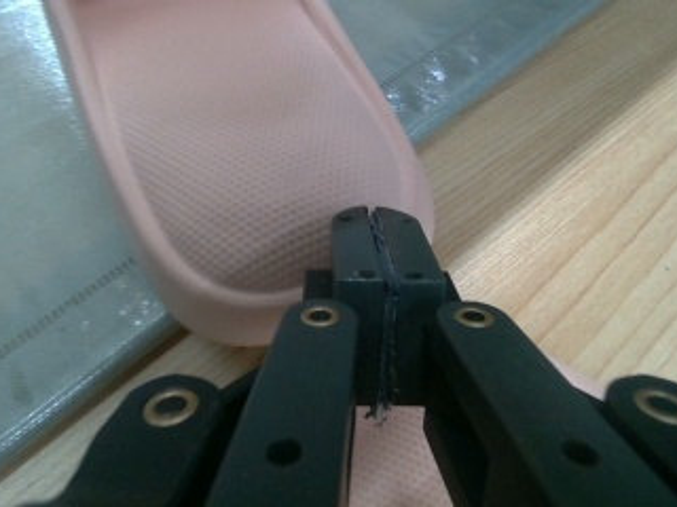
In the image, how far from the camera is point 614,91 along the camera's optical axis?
0.627ft

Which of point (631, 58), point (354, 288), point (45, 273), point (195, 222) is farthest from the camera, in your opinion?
point (631, 58)

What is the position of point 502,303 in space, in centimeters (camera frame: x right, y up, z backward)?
(5.5, -1.7, -15.3)

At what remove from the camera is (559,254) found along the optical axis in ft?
0.53

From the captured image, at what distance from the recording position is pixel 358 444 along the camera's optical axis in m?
0.13

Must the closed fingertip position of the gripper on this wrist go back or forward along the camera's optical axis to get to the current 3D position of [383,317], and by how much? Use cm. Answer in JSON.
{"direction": "back", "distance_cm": 2.4}

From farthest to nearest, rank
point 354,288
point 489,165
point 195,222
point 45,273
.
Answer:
point 489,165 > point 45,273 > point 195,222 > point 354,288

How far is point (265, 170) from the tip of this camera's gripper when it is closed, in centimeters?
2.8

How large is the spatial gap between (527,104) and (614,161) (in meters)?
0.04

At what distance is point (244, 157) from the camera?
0.376 feet

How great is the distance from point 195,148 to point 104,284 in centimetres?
6.0

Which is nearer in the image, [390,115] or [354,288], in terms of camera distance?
[354,288]

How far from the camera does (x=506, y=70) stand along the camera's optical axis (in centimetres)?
18.4

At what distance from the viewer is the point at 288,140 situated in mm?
118

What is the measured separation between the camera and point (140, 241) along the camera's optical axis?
0.11 meters

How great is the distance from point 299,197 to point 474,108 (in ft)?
0.35

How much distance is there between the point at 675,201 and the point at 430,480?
5.43 inches

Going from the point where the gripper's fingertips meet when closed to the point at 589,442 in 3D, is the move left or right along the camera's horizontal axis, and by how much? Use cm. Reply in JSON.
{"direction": "right", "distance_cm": 2.3}

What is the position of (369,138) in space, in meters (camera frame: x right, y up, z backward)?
(0.008, 0.030, -0.121)

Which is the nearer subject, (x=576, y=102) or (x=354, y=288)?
(x=354, y=288)

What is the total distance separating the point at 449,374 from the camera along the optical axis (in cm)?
7.1

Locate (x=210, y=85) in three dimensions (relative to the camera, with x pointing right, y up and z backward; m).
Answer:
(-0.036, 0.047, -0.129)

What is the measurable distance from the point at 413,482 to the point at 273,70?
0.12 meters

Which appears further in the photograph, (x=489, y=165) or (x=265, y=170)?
(x=489, y=165)

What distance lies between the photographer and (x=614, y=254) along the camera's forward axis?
161mm

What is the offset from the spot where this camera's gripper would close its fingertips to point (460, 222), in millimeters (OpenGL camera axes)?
(38, 6, -56)
